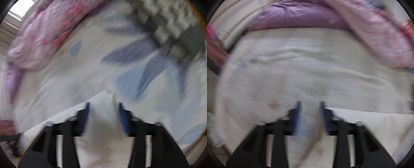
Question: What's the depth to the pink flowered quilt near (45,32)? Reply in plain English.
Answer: Close to 229 millimetres.

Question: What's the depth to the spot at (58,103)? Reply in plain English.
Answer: Close to 256 millimetres.

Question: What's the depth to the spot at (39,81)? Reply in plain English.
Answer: Close to 324 millimetres.

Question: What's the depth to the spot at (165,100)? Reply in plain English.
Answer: Close to 167 millimetres.

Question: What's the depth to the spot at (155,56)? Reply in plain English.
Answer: Close to 190 millimetres.

